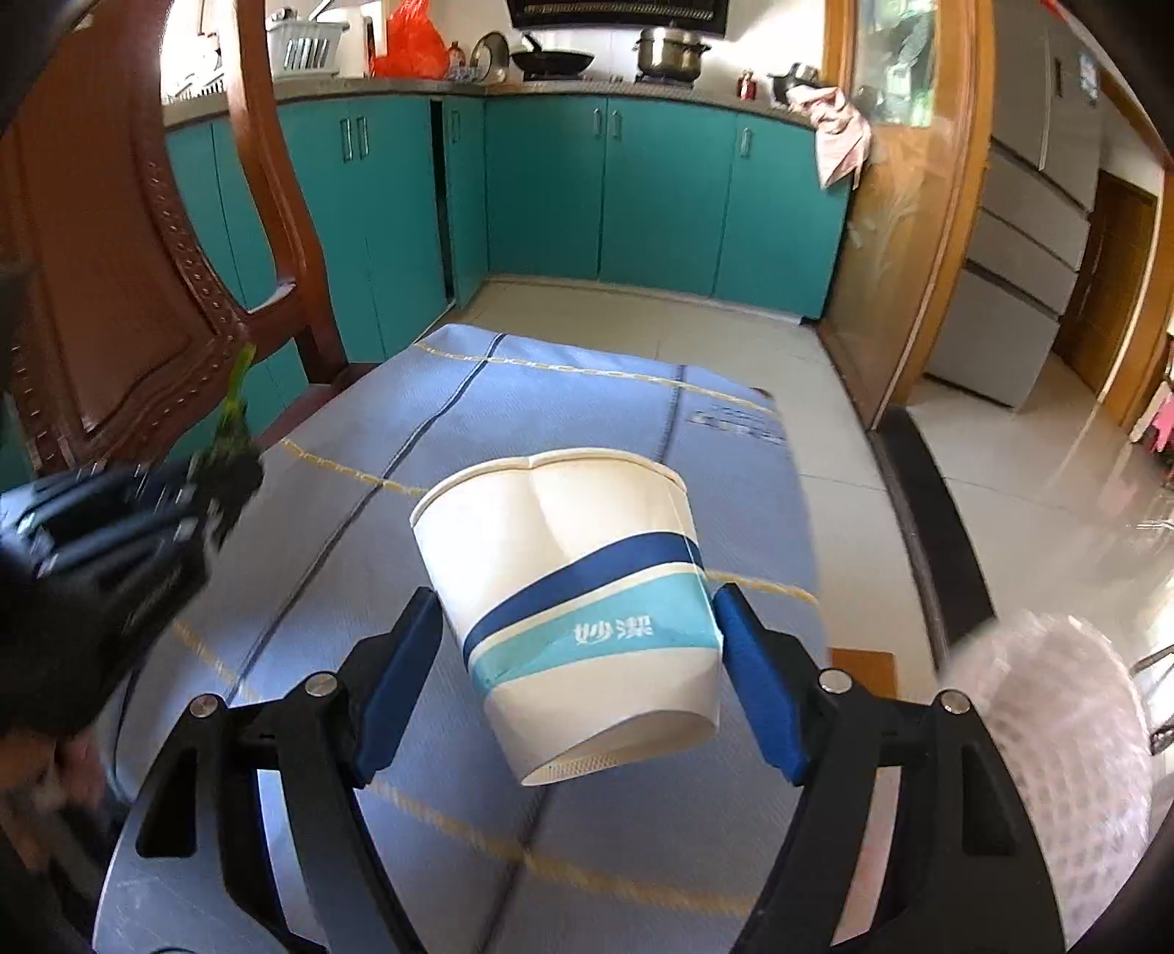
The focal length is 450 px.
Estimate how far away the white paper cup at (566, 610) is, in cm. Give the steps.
True size ≈ 6.6 cm
Edge pixels: (456, 638), (703, 576)
Apparent size = √((703 - 456)² + (638 - 576)²) = 255 px
Distance from the camera = focal length · true size / apparent size = 450 · 6.6 / 255 = 11.6 cm
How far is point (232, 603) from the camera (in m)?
0.195
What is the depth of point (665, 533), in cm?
11.9
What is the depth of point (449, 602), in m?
0.114
